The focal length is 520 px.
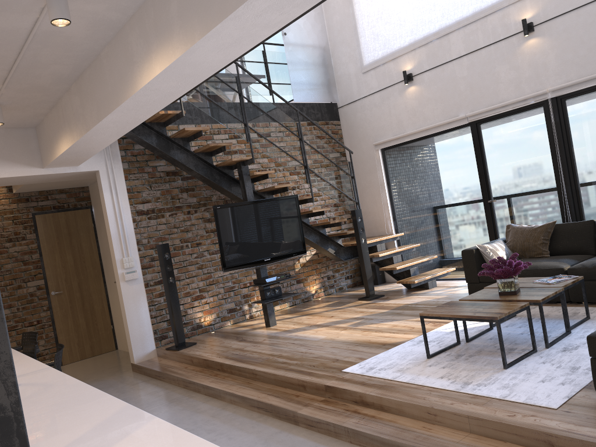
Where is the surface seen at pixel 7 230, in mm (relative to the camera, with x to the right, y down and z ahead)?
(-3834, -17, 6820)

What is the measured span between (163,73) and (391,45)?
4.98m

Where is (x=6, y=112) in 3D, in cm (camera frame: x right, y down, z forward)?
(-271, -111, 480)

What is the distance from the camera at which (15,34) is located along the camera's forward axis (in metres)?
3.26

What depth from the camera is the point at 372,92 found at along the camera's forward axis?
25.3ft

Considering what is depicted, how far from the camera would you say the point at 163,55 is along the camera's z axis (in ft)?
9.99

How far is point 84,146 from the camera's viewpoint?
478 centimetres

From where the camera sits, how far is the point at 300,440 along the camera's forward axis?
10.9 feet

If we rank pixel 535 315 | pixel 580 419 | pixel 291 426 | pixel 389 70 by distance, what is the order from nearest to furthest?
1. pixel 580 419
2. pixel 291 426
3. pixel 535 315
4. pixel 389 70

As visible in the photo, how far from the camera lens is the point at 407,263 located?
22.8 feet

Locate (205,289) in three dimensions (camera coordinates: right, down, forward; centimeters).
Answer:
(-118, 74, 657)

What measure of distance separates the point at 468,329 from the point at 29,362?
340 centimetres

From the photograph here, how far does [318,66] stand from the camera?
8047mm

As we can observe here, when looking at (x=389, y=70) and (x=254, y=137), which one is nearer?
(x=254, y=137)

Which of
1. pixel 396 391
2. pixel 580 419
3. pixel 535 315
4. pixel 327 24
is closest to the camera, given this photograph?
pixel 580 419

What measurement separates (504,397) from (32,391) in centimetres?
241

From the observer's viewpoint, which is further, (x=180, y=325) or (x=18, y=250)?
(x=18, y=250)

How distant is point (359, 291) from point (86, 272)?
396 cm

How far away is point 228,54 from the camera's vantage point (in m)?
3.00

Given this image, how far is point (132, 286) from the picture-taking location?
6003 millimetres

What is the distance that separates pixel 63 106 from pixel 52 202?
293 centimetres

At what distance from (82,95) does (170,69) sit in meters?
1.51
